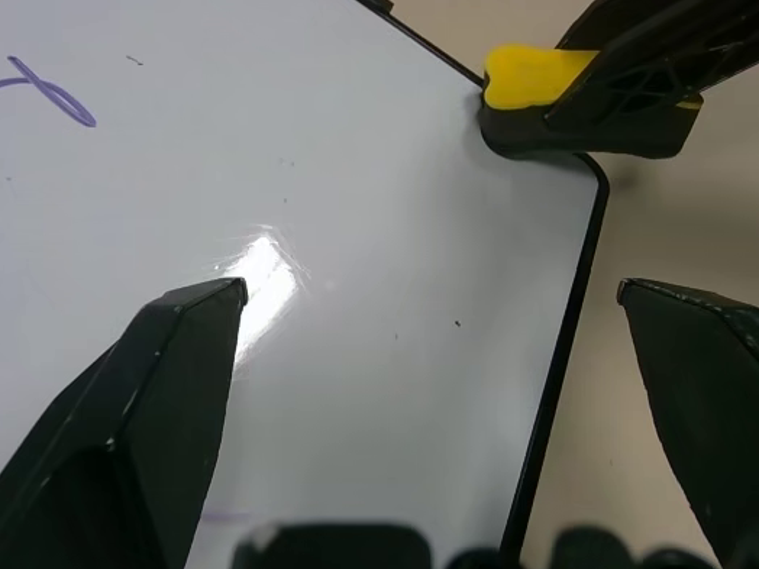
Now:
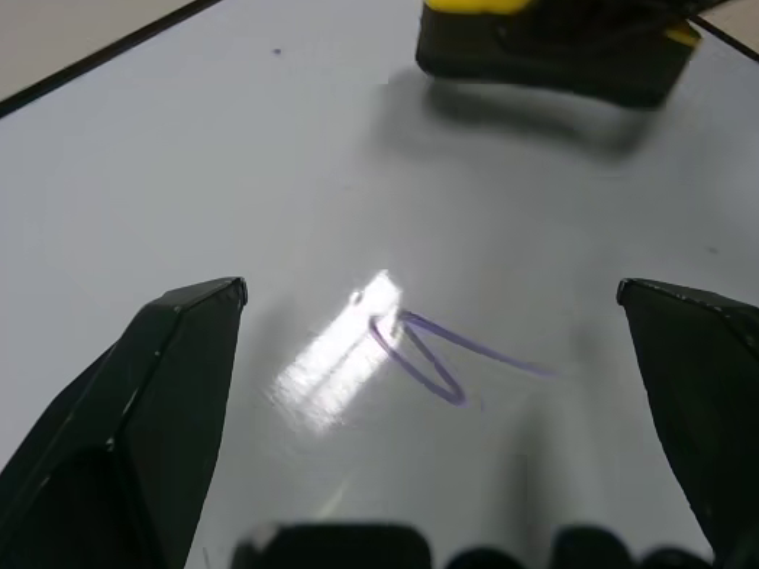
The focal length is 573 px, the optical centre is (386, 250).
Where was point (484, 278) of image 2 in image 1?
hidden
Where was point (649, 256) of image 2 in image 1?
[395, 319]
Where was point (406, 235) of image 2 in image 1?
[79, 324]
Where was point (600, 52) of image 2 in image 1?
moved
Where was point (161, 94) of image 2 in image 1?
out of view
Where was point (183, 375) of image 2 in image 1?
on the gripper
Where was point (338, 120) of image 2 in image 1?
out of view
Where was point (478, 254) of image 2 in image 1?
hidden
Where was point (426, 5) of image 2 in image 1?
moved
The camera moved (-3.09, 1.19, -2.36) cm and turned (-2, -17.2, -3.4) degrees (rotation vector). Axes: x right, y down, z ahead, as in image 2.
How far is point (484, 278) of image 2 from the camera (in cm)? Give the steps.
Match in image 1: hidden, so can't triangulate
Depth by eye ~ 14.7 cm
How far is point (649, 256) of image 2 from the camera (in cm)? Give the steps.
Match in image 1: (395, 319)
Lens distortion: small
With the camera's turn undone = (395, 319) rotated by (2, 17.2, 3.4) degrees = (569, 307)
Disparity in x = 569 - 649 = -80 px
Pixels from centre = 569 - 386 = 183 px
Depth = (focal length * move right - pixels from centre * move ahead) / disparity = (573 * (-3.09) - 183 * (-2.36)) / (-80) = (-1770.57 - (-431.88)) / (-80) = -1338.69 / (-80) = 16.7 cm
